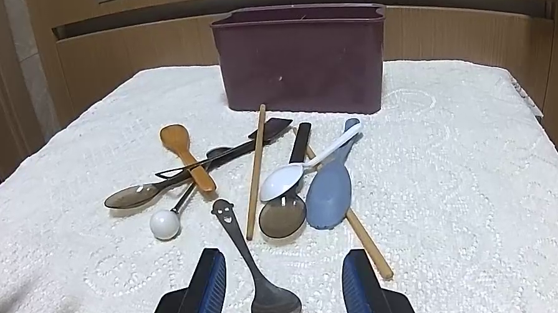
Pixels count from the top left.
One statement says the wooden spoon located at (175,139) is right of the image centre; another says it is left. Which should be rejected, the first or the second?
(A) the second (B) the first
B
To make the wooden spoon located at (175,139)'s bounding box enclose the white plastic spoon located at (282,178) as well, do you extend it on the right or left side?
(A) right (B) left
A
